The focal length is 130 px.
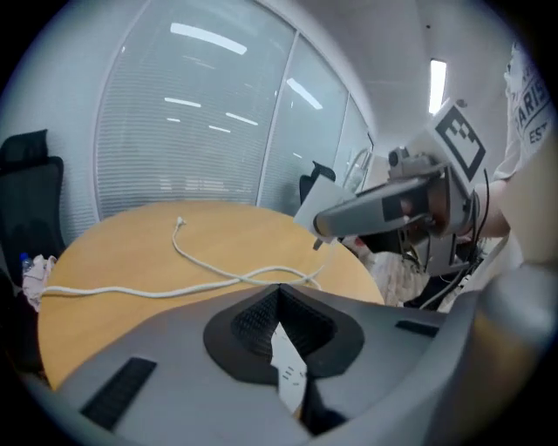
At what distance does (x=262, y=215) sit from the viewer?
732mm

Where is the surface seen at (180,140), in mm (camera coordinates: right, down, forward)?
(-533, -440, 552)

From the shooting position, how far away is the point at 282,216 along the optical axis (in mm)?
795

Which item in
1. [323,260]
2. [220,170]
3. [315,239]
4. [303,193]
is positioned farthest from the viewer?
[303,193]

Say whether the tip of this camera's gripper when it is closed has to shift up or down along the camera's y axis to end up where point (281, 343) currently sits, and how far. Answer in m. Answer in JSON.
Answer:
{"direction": "down", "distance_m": 0.103}

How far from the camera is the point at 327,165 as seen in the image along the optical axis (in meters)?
1.514

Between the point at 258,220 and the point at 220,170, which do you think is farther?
the point at 220,170

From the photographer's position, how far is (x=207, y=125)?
60.3 centimetres

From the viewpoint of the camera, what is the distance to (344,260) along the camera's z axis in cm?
42.3

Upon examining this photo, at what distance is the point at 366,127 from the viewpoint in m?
1.972

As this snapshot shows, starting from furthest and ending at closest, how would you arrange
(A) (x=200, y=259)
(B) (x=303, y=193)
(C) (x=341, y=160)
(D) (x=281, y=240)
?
(C) (x=341, y=160) → (B) (x=303, y=193) → (D) (x=281, y=240) → (A) (x=200, y=259)

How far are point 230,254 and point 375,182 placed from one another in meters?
3.961

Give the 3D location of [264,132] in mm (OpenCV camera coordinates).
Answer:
(-103, -646, 852)

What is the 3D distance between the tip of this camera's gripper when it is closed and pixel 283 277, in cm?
20.1

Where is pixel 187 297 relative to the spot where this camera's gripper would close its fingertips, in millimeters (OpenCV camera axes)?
(-167, 80, 74)

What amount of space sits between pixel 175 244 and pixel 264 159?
85.3 cm

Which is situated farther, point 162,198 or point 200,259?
point 162,198

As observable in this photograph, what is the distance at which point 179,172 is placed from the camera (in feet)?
2.027

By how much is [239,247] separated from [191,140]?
68.3 cm

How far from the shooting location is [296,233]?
22.49 inches

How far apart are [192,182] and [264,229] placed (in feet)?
1.806

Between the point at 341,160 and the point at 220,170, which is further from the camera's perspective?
the point at 341,160

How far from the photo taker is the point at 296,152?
1.116 m

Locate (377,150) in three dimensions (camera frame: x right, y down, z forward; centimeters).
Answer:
(252.5, -181.1, 264.6)

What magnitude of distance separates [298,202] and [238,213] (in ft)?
2.855

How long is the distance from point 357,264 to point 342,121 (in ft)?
6.100

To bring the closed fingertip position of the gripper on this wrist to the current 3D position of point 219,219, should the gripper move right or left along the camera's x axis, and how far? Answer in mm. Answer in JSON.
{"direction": "left", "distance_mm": 264}
